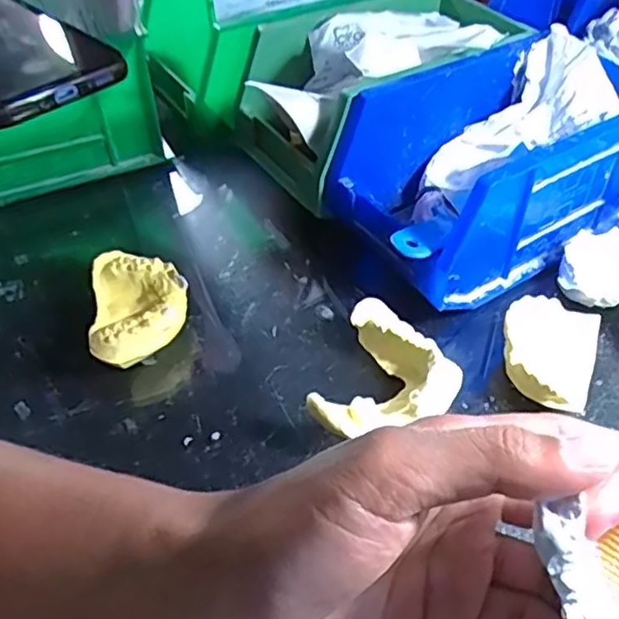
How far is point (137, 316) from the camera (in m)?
0.307
